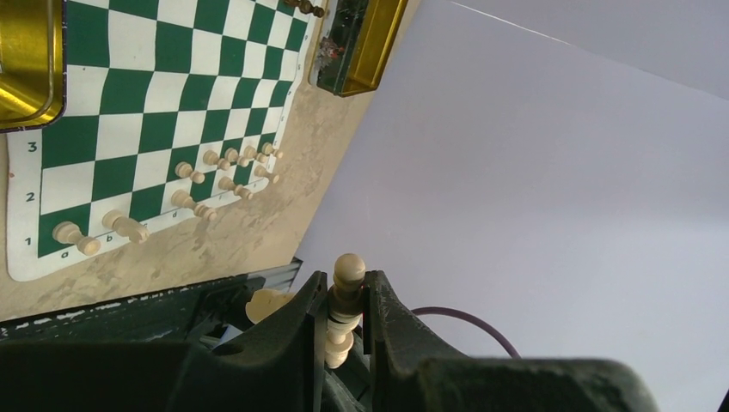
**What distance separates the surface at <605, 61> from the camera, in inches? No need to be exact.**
That's 33 inches.

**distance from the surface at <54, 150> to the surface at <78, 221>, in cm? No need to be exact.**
Roughly 7 centimeters in a straight line.

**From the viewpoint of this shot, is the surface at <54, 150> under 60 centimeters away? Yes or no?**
Yes

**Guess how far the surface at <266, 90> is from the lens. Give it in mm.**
About 444 millimeters from the camera.

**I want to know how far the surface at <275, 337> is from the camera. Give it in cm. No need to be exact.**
Approximately 8 centimeters.

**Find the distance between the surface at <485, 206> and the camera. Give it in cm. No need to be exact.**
85 centimeters from the camera.

